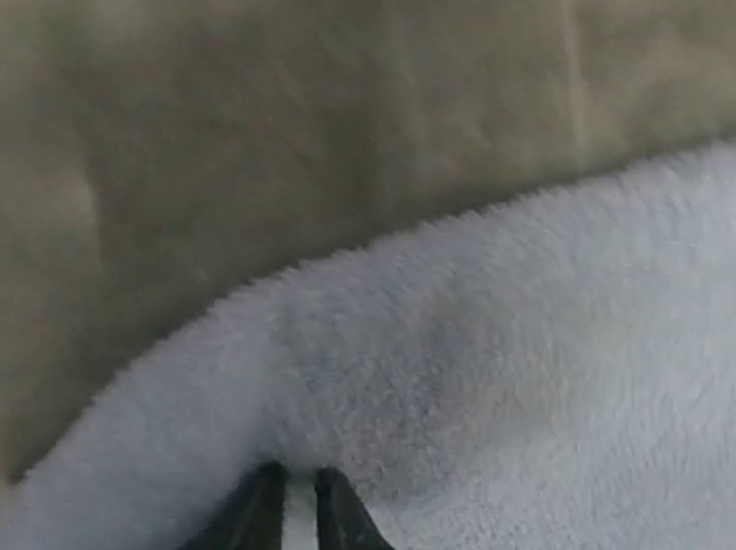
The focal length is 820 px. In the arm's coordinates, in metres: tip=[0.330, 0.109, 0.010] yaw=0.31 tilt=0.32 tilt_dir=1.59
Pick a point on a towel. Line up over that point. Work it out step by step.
Towel: at (668, 401)
Going straight down, the gripper lands at: (294, 472)
Gap right in the picture ≈ 0.068 m
Gap up in the picture ≈ 0.015 m
Picture right, in the arm's axes = (cos(yaw), sin(yaw)) = (cos(0.31), sin(0.31)) = (0.952, 0.305)
Picture up, in the arm's axes = (-sin(yaw), cos(yaw)) = (-0.305, 0.952)
Move = gap right × picture right + gap up × picture up = 0.068 × (0.952, 0.305) + 0.015 × (-0.305, 0.952) = (0.060, 0.035) m
Goal = tip + move = (0.330, 0.109) + (0.060, 0.035) = (0.390, 0.144) m
Distance to move = √(0.060² + 0.035²) = 0.069 m
Lined up before moving (within 0.02 m)? 0.069 ≥ 0.02, so no
